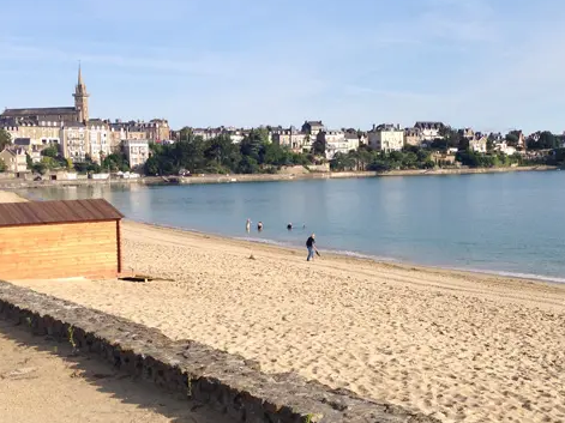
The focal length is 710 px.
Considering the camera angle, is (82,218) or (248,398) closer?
(248,398)

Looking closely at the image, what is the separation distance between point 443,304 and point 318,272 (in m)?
8.18

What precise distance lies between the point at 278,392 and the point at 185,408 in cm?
98

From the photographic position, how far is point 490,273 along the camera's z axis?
29.9m

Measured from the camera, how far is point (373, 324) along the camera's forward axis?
1542 cm

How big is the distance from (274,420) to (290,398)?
250mm

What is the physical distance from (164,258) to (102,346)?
22.1 m

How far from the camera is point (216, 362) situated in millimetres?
7114

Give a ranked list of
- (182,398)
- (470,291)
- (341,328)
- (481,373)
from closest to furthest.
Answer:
(182,398), (481,373), (341,328), (470,291)

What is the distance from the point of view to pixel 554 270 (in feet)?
102

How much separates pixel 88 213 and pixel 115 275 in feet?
5.90

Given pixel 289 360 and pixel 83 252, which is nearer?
pixel 289 360

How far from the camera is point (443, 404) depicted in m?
8.95

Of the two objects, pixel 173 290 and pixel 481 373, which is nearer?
pixel 481 373

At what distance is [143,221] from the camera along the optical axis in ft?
205

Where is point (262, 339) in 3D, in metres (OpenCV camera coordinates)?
(-0.36, 2.34, 13.02)

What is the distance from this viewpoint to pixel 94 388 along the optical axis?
7164 millimetres

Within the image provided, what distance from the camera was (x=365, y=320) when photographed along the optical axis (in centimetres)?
1590

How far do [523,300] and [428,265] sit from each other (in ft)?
37.6

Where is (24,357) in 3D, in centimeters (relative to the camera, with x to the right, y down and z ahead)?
(-295, 168, 837)

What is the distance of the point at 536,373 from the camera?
11227 millimetres

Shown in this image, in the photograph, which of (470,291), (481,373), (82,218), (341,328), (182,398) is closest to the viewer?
(182,398)

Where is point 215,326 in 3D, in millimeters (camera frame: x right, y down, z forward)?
(-1318, 2276, 14189)
